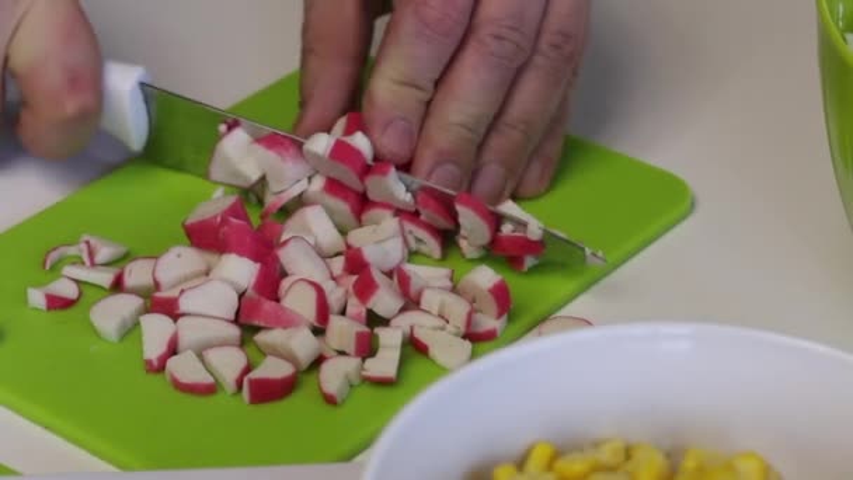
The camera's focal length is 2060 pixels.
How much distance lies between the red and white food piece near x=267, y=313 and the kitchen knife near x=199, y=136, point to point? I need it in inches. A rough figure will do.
4 inches
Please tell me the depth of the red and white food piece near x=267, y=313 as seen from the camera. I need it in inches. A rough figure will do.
23 inches
